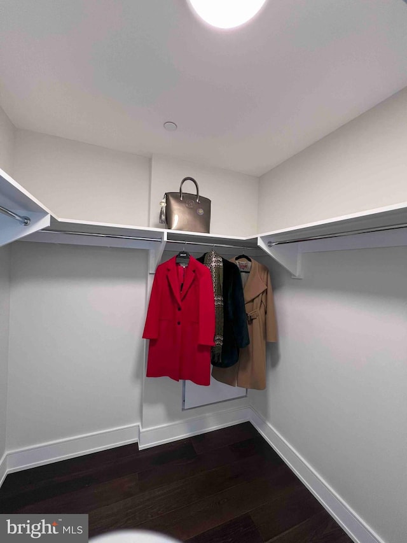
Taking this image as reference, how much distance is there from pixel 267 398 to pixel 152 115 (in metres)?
2.39

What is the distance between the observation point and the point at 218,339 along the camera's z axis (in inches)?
61.0

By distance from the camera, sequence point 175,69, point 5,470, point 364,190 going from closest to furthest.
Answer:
point 175,69, point 364,190, point 5,470

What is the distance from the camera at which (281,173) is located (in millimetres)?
1827

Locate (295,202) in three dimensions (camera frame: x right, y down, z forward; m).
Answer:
(0.74, -0.56, 1.69)

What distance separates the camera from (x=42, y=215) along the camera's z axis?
109cm

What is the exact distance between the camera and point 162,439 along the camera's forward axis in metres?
1.78

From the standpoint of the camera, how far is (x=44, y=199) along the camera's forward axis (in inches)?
60.1

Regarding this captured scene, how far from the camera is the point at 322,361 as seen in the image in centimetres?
143

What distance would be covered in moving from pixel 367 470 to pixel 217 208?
2.00m

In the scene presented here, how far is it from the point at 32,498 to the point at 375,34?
9.82 ft

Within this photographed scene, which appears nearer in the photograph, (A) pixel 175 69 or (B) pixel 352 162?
(A) pixel 175 69

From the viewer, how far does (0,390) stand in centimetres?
139

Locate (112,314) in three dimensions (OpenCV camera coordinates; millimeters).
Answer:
(-743, 347, 1704)

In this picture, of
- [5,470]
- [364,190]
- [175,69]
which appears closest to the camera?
[175,69]

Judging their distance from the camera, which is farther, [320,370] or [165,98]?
[320,370]

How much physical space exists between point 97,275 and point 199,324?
2.95ft

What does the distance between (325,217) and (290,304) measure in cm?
70

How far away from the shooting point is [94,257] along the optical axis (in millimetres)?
1642

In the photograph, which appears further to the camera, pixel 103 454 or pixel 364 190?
pixel 103 454

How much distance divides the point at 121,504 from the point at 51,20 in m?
2.48

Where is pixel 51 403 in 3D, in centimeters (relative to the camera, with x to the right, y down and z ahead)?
(-114, 99, 157)

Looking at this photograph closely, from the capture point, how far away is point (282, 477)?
59.6 inches
